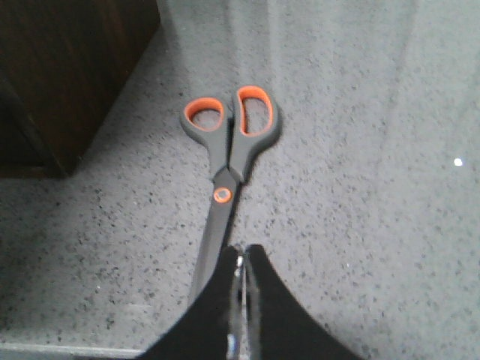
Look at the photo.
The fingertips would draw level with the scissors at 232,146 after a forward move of 15.2 cm.
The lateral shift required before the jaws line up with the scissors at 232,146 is 0.6 cm to the left.
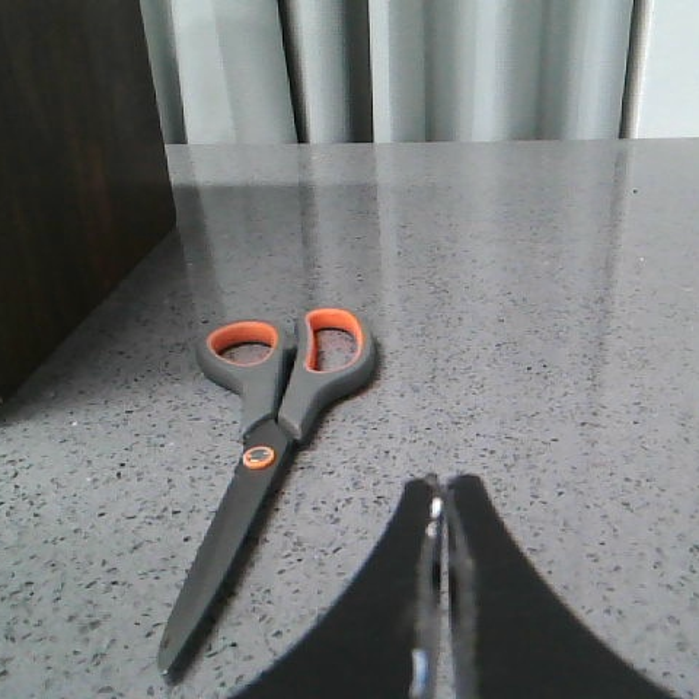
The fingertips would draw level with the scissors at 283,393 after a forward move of 16.4 cm.
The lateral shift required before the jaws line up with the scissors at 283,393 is 6.3 cm to the left.
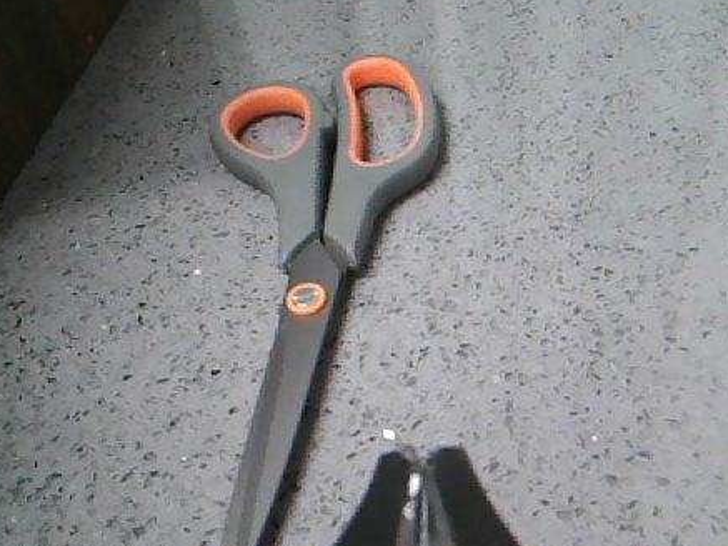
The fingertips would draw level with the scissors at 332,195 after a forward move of 14.5 cm.
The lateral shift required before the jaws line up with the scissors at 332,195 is 2.6 cm to the left.
